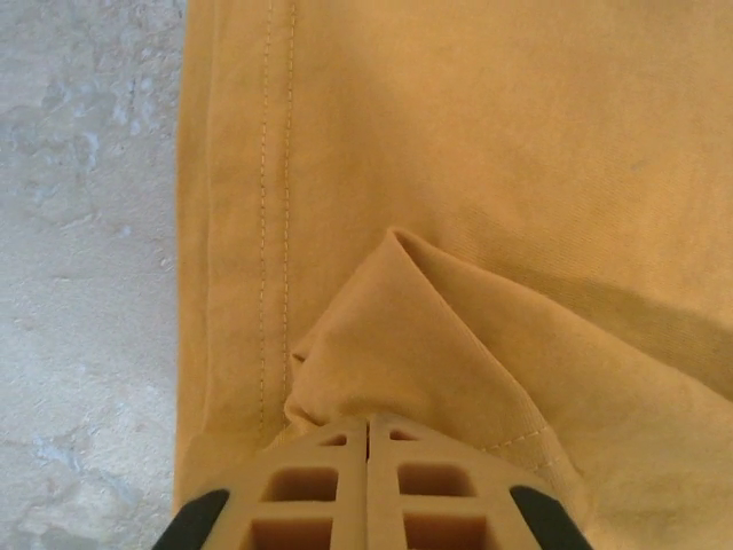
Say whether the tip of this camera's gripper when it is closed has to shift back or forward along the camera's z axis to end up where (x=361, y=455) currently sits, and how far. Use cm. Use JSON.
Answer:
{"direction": "back", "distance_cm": 2.0}

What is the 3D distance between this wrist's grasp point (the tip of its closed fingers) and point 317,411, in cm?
1.2

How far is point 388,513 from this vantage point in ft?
0.19

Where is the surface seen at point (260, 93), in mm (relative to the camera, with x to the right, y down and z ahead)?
(-26, -47, 116)

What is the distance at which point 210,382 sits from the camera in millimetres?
118

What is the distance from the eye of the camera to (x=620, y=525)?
0.10m

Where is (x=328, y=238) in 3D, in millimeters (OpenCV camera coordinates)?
(-9, -8, 114)

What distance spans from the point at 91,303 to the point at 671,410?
150 mm

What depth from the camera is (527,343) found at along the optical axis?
9.0 centimetres

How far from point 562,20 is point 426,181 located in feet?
0.16

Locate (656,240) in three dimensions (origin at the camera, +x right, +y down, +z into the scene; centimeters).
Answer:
(6.7, -0.7, 10.1)

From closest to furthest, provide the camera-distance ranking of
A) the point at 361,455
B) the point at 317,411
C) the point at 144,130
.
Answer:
the point at 361,455, the point at 317,411, the point at 144,130

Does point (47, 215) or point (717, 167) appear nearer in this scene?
point (717, 167)

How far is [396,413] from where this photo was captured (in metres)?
0.09

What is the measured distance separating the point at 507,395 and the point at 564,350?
15mm

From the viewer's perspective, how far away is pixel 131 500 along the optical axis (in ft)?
0.43

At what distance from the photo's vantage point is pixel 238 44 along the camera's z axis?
0.382ft

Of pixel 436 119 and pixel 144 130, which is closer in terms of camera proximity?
pixel 436 119

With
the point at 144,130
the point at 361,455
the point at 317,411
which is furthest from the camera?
the point at 144,130

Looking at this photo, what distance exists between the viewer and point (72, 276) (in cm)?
13.3

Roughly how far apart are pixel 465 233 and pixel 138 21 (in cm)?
11.0

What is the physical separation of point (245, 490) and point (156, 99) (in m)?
0.11

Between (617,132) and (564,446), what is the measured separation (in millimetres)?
71

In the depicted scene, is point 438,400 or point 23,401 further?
point 23,401

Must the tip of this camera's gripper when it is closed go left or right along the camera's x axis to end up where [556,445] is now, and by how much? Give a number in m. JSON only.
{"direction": "right", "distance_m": 0.037}

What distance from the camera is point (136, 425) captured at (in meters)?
0.13

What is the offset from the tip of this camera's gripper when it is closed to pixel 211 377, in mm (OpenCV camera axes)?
(-41, -6, 24)
